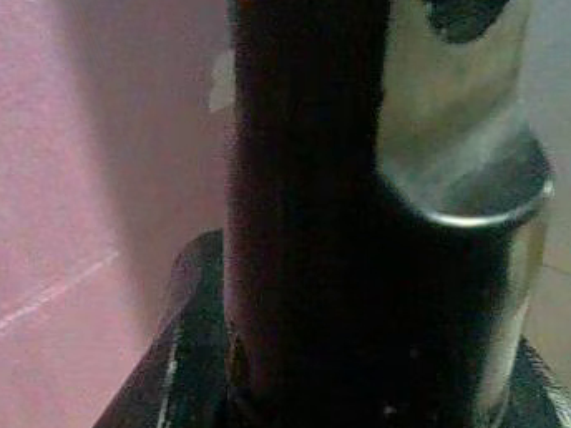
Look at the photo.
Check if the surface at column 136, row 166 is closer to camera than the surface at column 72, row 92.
no

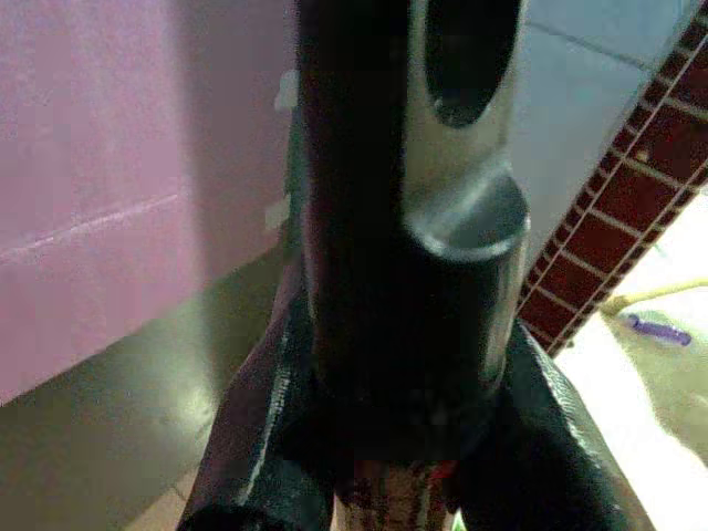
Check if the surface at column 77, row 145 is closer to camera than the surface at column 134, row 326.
yes

